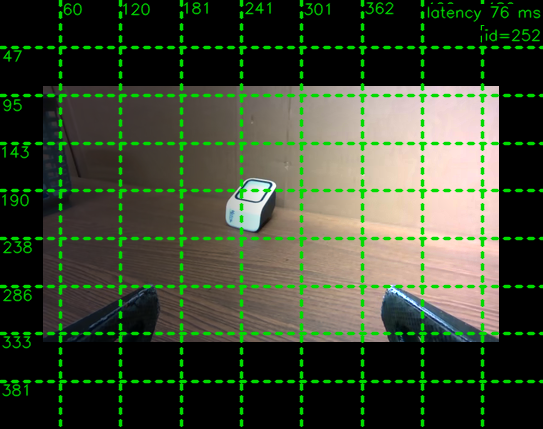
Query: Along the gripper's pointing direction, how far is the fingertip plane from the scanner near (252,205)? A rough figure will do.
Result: 41 cm
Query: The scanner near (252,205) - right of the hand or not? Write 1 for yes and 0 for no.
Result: 0
